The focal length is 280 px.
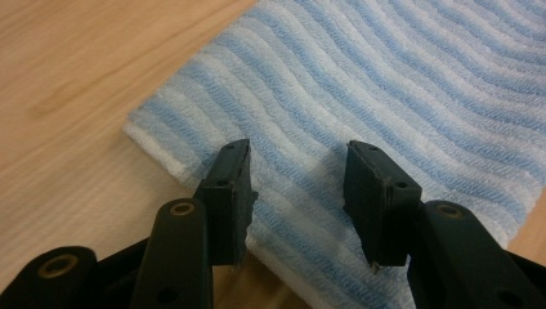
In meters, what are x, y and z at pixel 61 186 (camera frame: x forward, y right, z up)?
(0.108, -0.082, -0.012)

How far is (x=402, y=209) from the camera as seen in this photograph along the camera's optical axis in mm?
73

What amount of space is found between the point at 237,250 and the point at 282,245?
2.4cm

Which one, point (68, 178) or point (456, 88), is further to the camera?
point (456, 88)

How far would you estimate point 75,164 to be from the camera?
111mm

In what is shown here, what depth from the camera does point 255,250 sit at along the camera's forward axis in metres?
0.096

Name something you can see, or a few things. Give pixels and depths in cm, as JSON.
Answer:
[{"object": "towel", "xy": [401, 90], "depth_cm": 14.0}]

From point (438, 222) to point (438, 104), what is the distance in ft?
0.278

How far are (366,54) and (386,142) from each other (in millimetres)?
53

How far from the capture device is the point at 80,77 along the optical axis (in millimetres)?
121

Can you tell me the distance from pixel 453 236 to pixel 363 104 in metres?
0.073

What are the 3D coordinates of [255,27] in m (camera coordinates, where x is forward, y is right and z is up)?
(0.134, -0.008, 0.061)

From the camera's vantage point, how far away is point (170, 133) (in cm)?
11.4

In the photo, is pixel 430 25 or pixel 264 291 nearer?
pixel 264 291

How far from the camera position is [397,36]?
149mm

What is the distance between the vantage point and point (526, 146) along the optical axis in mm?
131

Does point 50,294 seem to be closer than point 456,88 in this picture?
Yes

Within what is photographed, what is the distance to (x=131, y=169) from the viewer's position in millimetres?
113
